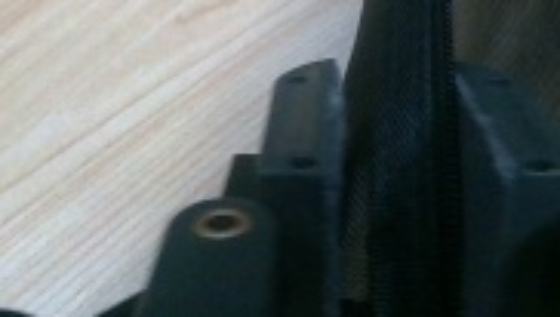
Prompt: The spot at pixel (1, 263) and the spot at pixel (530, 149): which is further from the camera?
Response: The spot at pixel (1, 263).

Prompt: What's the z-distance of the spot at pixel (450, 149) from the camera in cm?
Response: 9.2 centimeters.

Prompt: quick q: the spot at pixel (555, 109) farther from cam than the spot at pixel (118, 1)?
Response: No.

